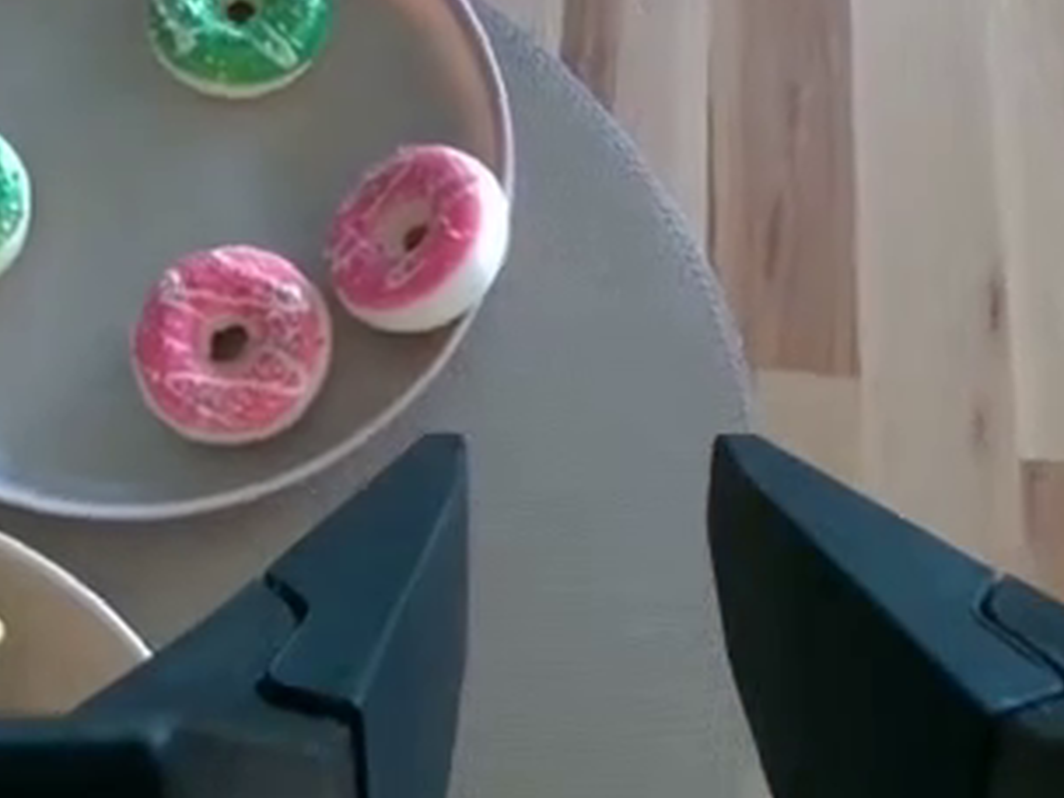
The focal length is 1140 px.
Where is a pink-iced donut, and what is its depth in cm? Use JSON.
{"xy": [236, 320], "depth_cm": 28.3}
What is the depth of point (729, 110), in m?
0.33
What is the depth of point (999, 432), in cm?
30.6
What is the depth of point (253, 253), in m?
0.29
